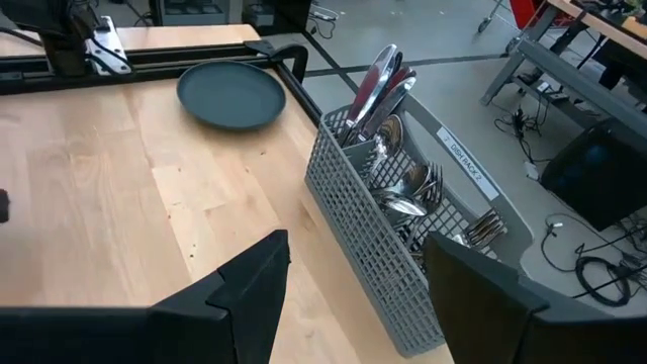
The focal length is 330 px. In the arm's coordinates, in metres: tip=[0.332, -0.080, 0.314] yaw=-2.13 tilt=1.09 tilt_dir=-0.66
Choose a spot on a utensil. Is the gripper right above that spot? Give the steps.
Utensil: pixel (398, 92)
Spot straight below the gripper: below the image
Error right in the image ≈ 0.112 m
Error up in the image ≈ 0.312 m
Image right, in the arm's axes = (cos(yaw), sin(yaw)) = (cos(-2.13), sin(-2.13)) = (-0.531, -0.848)
Image up, in the arm's axes = (-sin(yaw), cos(yaw)) = (0.848, -0.531)
Move = error right × image right + error up × image up = 0.112 × (-0.531, -0.848) + 0.312 × (0.848, -0.531) = (0.205, -0.261) m
Goal = tip + move = (0.332, -0.080) + (0.205, -0.261) = (0.537, -0.341) m
Length of the move = √(0.205² + (-0.261)²) = 0.332 m
Lined up (within 0.02 m)? 0.332 ≥ 0.02, so no
